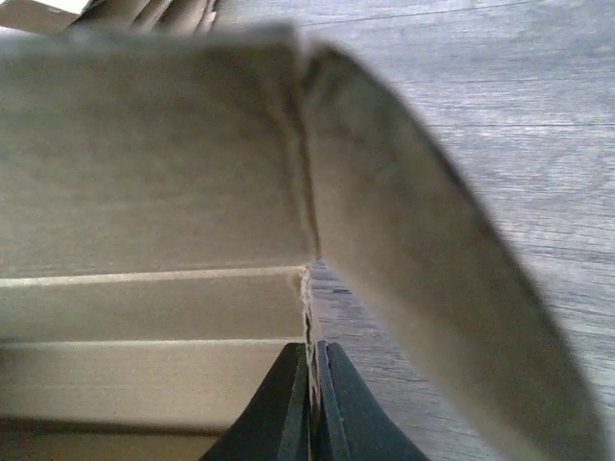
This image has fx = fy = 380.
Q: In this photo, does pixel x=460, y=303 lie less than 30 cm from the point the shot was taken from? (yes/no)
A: Yes
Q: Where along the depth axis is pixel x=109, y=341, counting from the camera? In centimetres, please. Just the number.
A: 18.8
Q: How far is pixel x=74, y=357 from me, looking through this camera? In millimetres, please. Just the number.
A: 187
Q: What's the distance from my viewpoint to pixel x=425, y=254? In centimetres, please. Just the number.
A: 19.3
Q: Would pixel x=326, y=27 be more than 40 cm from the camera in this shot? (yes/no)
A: No
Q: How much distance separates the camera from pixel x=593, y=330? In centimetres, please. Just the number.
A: 16.0
